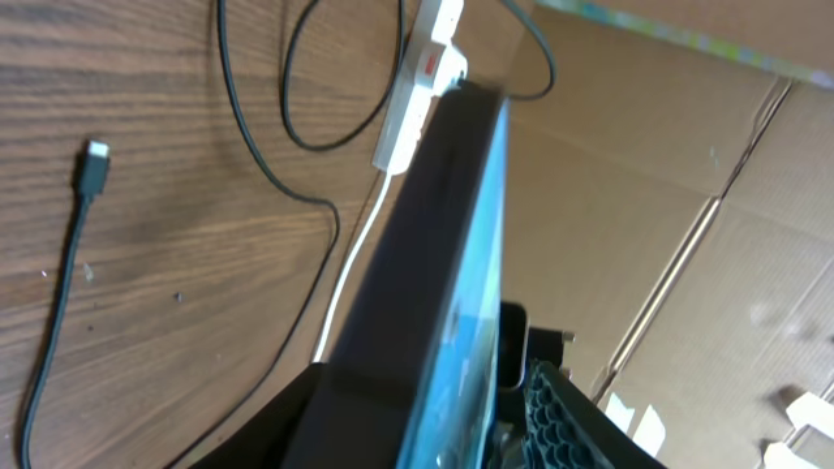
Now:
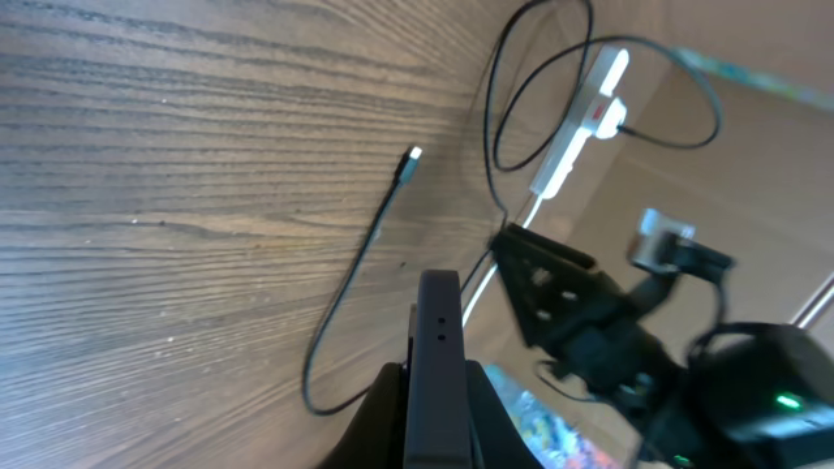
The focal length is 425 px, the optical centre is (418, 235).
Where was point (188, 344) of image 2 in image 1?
out of view
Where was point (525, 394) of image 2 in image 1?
hidden
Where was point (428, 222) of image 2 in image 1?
[198, 235]
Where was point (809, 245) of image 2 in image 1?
[679, 186]
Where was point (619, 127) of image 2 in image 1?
[462, 81]
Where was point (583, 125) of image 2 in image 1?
[417, 82]
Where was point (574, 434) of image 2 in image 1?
hidden
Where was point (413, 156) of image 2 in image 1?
[97, 155]
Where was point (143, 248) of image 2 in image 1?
out of view
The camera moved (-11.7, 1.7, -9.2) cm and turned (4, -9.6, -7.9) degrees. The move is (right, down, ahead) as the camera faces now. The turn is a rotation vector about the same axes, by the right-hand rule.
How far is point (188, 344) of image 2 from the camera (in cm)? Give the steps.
In image 1: out of view, so can't triangulate
Depth by eye ≈ 26.3 cm
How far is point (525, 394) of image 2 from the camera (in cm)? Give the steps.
In image 1: hidden, so can't triangulate
Depth by eye ≈ 110.2 cm
